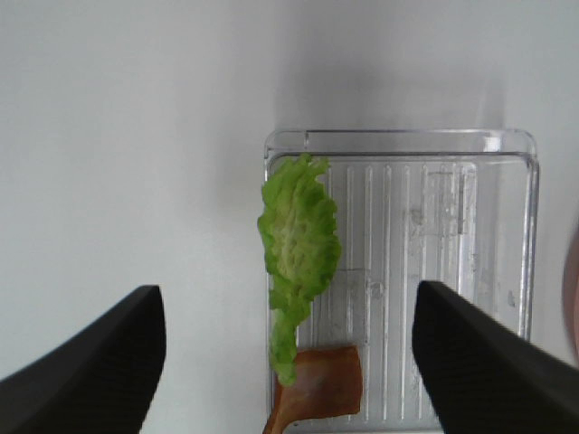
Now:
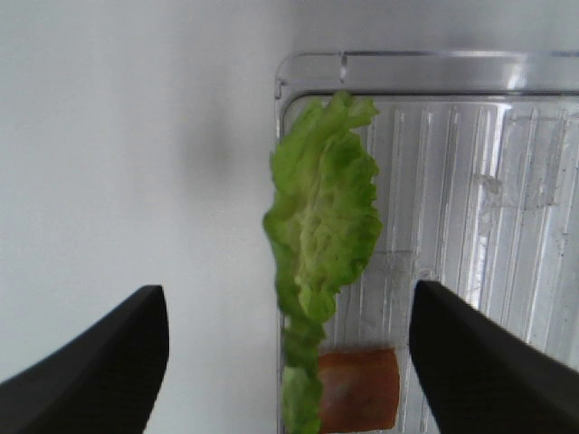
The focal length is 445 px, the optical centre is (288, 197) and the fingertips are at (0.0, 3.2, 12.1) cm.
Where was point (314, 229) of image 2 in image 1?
[292, 247]
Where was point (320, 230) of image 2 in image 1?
[297, 249]
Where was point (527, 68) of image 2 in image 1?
[434, 139]
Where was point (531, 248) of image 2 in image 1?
[451, 265]
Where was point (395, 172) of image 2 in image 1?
[349, 210]
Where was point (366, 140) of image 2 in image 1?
[328, 189]
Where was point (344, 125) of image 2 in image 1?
[307, 172]
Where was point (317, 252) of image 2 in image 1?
[295, 266]
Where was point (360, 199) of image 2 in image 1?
[325, 229]
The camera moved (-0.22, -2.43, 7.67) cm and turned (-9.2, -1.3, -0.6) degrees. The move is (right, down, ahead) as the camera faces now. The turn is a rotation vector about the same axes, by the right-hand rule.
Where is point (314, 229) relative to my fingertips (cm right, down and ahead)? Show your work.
In image 1: (292, 247)
Lens distortion: small
With the camera's turn undone = (292, 247) rotated by (9.2, 1.3, 0.6) degrees = (302, 175)
Parallax in y = 175 - 229 = -54 px
Pixels from centre = 175 - 197 = -22 px
Depth = (focal length * move down - pixels from centre * move ahead) / parallax = (445 * (-2.43) - (-22) * 7.67) / (-54) = (-1081.35 - (-168.74)) / (-54) = -912.61 / (-54) = 16.9 cm
Right of the camera = (x - centre x) * depth / focal length = (314 - 288) * 16.9 / 445 = 1.0 cm
Down from the camera = (y - centre y) * depth / focal length = (229 - 197) * 16.9 / 445 = 1.2 cm
Offset = (right, down, depth) - fingertips = (1.0, 1.2, 16.9) - (0.0, 3.2, 12.1) = (1.0, -2.0, 4.8) cm
Would the fingertips close on that exact spot? no
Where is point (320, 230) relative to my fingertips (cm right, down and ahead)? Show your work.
In image 1: (297, 249)
Lens distortion: small
With the camera's turn undone = (297, 249) rotated by (9.2, 1.3, 0.6) degrees = (307, 177)
Parallax in y = 177 - 230 = -53 px
Pixels from centre = 177 - 197 = -20 px
Depth = (focal length * move down - pixels from centre * move ahead) / parallax = (445 * (-2.43) - (-20) * 7.67) / (-53) = (-1081.35 - (-153.4)) / (-53) = -927.95 / (-53) = 17.5 cm
Right of the camera = (x - centre x) * depth / focal length = (320 - 288) * 17.5 / 445 = 1.3 cm
Down from the camera = (y - centre y) * depth / focal length = (230 - 197) * 17.5 / 445 = 1.3 cm
Offset = (right, down, depth) - fingertips = (1.3, 1.3, 17.5) - (0.0, 3.2, 12.1) = (1.3, -1.9, 5.4) cm
Would the fingertips close on that exact spot? no
